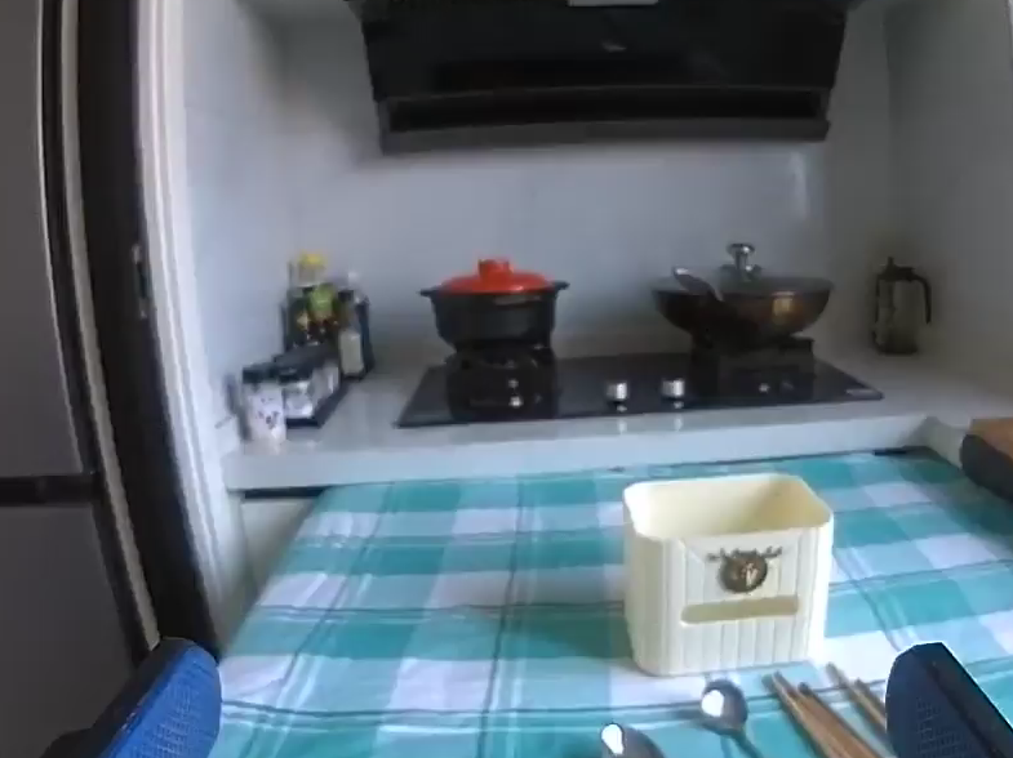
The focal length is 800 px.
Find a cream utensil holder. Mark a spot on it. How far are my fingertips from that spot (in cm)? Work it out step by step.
Where the fingertips would meet: at (546, 628), depth ≈ 13.1 cm
Cream utensil holder: at (731, 560), depth ≈ 58.3 cm
Forward = object depth - fingertip depth = 58.3 - 13.1 = 45.2 cm
Right of the fingertips ≈ 13.8 cm
Down from the fingertips ≈ 7.0 cm
Straight-line distance = √(forward² + right² + down²) = √(45.2² + 13.8² + 7.0²) = 47.8 cm
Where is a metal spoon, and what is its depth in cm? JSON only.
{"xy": [630, 752], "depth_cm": 49.5}
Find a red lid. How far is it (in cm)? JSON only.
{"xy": [493, 275], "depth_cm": 129.0}
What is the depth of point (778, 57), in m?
1.32
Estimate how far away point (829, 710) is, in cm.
54.3
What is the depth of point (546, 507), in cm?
97.9
